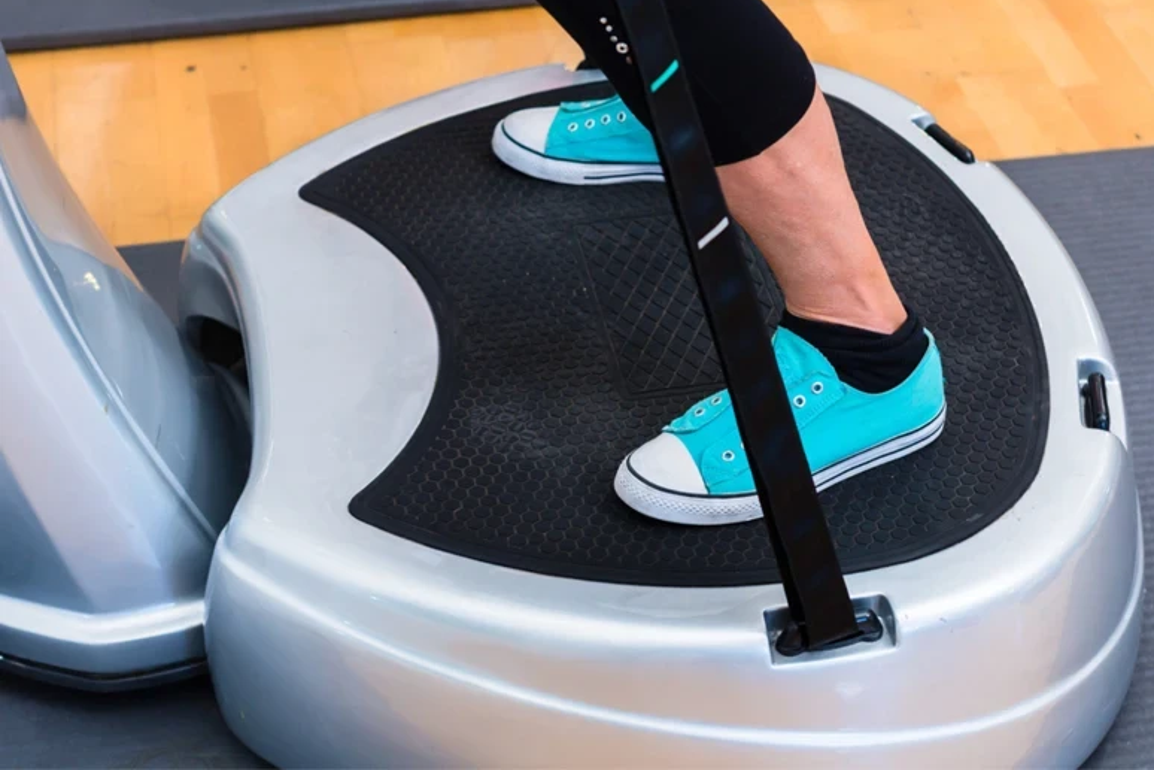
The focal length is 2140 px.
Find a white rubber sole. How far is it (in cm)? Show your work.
Position in the image: (749, 502)
Opposite edges: (635, 511), (940, 433)
Apparent size = √((940 - 635)² + (511 - 433)²) = 315 px
Real size ≈ 22.4 cm
Depth = focal length · real size / apparent size = 2140 · 22.4 / 315 = 152.2 cm
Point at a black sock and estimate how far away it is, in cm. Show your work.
Position in the image: (865, 351)
Opposite edges: (780, 324), (920, 361)
Apparent size = √((920 - 780)² + (361 - 324)²) = 145 px
Real size ≈ 10.4 cm
Depth = focal length · real size / apparent size = 2140 · 10.4 / 145 = 153.5 cm
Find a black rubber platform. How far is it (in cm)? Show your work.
Position in the image: (643, 351)
Opposite edges: (303, 196), (1042, 405)
Apparent size = √((1042 - 303)² + (405 - 196)²) = 768 px
Real size ≈ 60.1 cm
Depth = focal length · real size / apparent size = 2140 · 60.1 / 768 = 167.5 cm
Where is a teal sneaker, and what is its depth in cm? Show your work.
Position in the image: (823, 424)
Opposite edges: (618, 490), (943, 388)
Apparent size = √((943 - 618)² + (490 - 388)²) = 341 px
Real size ≈ 24.5 cm
Depth = focal length · real size / apparent size = 2140 · 24.5 / 341 = 153.8 cm
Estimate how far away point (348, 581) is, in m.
1.470
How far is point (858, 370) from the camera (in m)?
1.540
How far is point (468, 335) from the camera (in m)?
1.682
